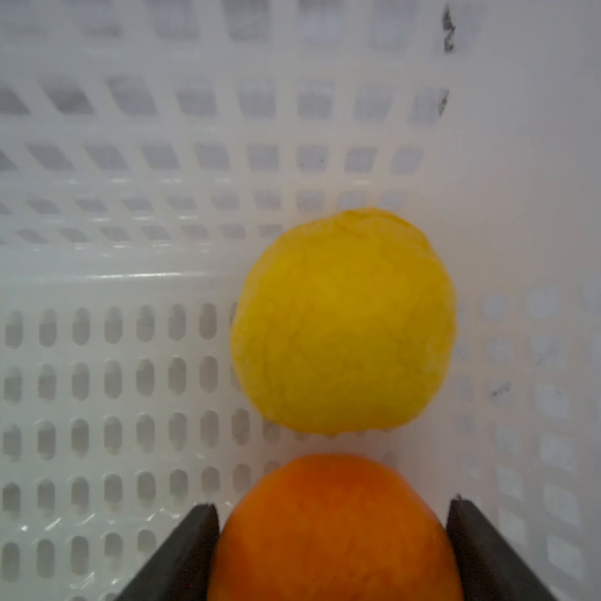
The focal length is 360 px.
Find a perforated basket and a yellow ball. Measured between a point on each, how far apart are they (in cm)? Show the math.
Perforated basket: pixel (71, 158), depth ≈ 7.7 cm
Yellow ball: pixel (344, 315), depth ≈ 7.4 cm
Gap across the image ≈ 6.5 cm
Depth gap = 7.7 − 7.4 = 0.3 cm
Total distance = √(gap across the image² + depth gap²) = √(6.5² + 0.3²) = 6.5 cm
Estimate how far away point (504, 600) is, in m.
0.065
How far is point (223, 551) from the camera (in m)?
0.078
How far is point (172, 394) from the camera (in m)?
0.118
